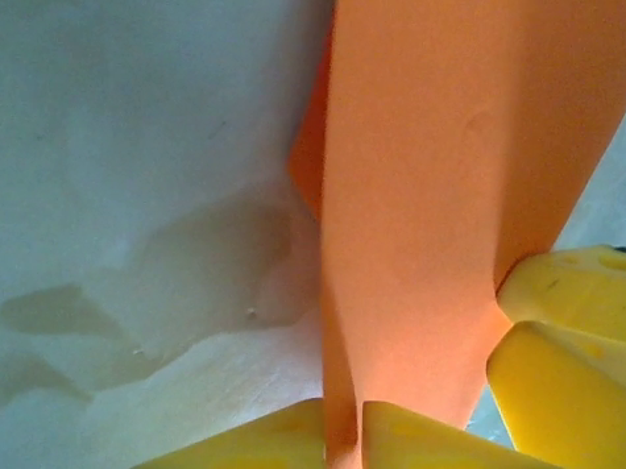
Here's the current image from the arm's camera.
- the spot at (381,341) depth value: 11.0 centimetres
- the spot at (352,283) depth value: 9.6 centimetres
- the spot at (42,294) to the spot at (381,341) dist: 6.8 centimetres
